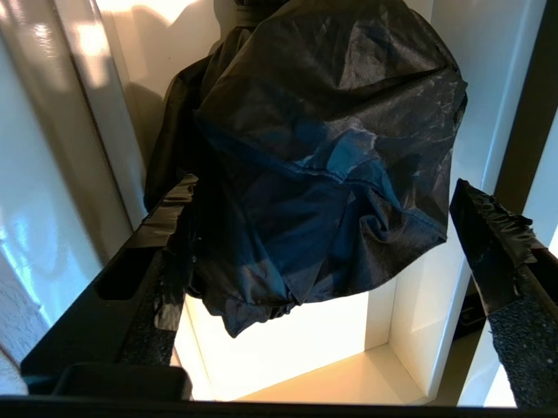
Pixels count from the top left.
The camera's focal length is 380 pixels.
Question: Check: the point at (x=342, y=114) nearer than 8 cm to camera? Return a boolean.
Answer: false

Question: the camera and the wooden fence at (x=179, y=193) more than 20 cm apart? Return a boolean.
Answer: can't see any wooden fence

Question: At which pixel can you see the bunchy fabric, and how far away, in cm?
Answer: (x=318, y=145), 11.2 cm

